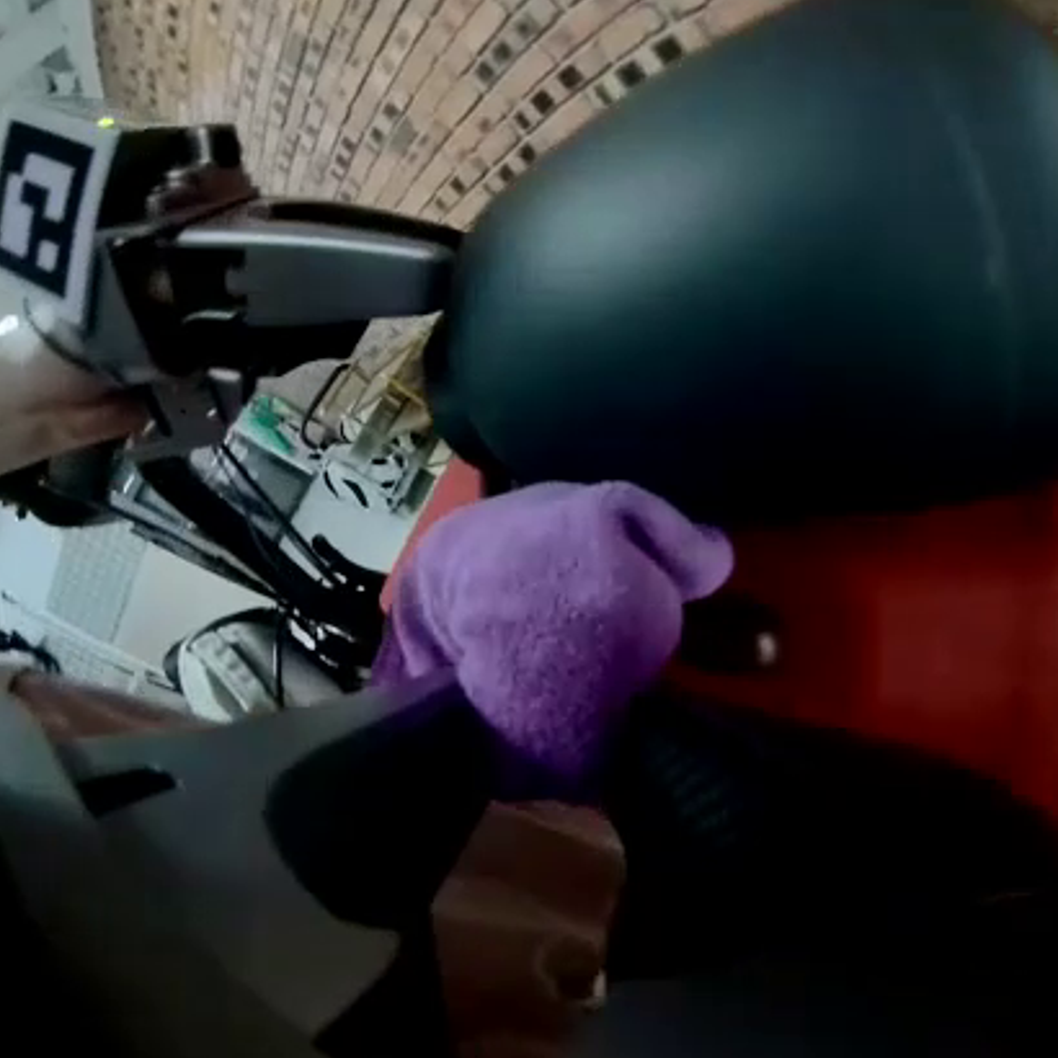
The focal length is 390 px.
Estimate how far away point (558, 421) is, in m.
0.10
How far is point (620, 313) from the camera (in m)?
0.08
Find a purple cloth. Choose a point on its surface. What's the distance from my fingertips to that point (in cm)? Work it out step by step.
Where the fingertips would meet: pixel (529, 656), depth: about 10.7 cm
Purple cloth: pixel (548, 592), depth: about 8.3 cm
Ahead = object depth - fingertip depth = 8.3 - 10.7 = -2.4 cm
Right of the fingertips: about 0.6 cm
Down from the fingertips: about -2.7 cm
Total distance = sqrt(ahead^2 + right^2 + down^2) = sqrt((-2.4)^2 + 0.6^2 + (-2.7)^2) = 3.7 cm
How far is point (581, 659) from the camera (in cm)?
7.7
